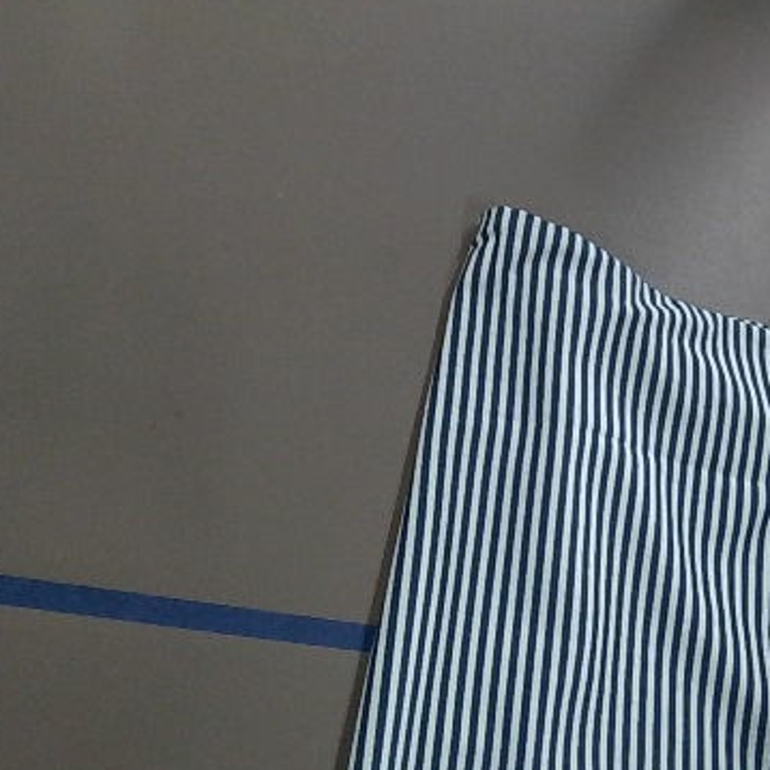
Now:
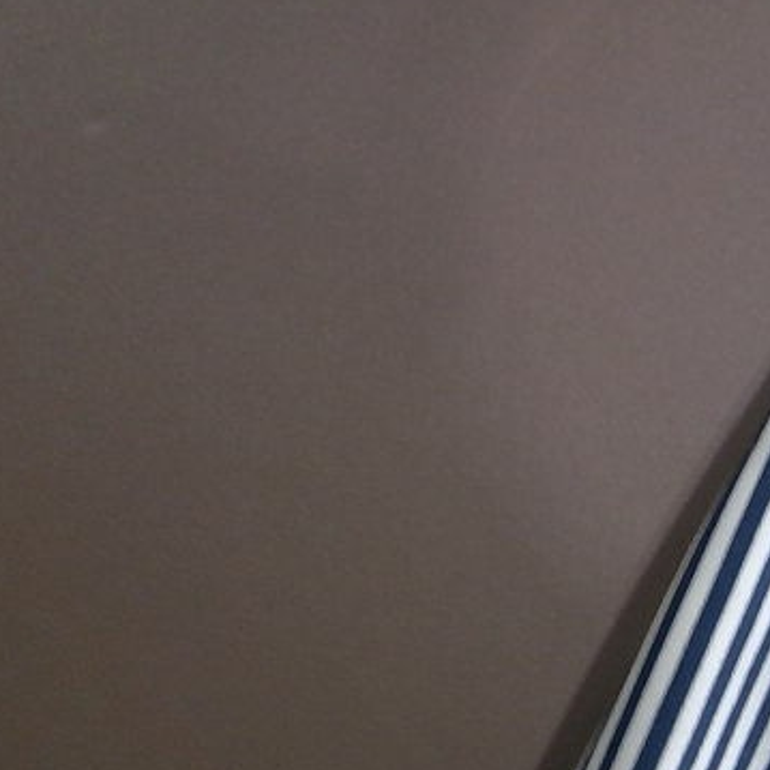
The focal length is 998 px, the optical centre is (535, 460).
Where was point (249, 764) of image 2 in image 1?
out of view
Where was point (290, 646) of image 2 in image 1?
out of view
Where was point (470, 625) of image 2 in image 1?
out of view
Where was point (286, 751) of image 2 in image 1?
out of view
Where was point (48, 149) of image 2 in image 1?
out of view
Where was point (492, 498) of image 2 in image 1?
out of view
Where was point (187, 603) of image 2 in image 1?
out of view
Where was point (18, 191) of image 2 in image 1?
out of view
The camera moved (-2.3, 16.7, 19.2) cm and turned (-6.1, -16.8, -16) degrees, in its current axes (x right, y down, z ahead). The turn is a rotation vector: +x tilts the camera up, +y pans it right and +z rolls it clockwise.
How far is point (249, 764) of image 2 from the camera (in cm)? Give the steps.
Same point in image 1: out of view, so can't triangulate
Depth ≈ 15.8 cm
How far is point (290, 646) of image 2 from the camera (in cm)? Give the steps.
Same point in image 1: out of view, so can't triangulate
Depth ≈ 16.0 cm
